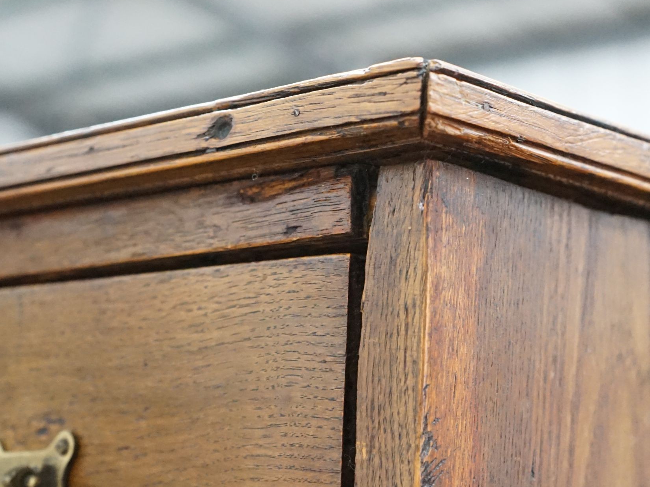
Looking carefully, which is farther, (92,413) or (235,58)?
(235,58)

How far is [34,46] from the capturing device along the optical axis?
205 inches

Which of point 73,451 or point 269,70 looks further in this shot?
point 269,70

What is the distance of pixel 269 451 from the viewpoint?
0.48 metres

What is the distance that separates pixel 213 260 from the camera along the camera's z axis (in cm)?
53

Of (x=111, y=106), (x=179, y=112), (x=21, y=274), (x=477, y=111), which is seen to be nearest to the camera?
(x=477, y=111)

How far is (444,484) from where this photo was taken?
0.43 meters

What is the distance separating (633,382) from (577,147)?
0.44 ft

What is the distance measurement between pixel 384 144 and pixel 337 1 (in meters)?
4.10

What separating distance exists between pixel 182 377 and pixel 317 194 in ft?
0.39

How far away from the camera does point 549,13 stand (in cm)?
442

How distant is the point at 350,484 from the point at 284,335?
0.25ft

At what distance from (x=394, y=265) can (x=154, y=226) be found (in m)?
0.16

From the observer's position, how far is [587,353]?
520 millimetres

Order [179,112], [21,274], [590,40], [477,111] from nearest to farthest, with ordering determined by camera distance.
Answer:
[477,111] < [179,112] < [21,274] < [590,40]

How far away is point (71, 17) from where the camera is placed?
481 cm

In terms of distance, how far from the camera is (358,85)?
1.50ft

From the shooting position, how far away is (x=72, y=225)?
0.60m

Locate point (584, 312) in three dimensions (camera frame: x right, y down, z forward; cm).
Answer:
(13, 3, 52)

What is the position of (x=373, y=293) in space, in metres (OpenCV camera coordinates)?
(0.02, 0.02, 0.46)

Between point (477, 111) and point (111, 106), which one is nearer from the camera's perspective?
point (477, 111)

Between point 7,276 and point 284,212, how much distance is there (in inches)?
8.5

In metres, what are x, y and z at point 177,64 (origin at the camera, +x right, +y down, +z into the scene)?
(-0.73, -0.88, 5.25)
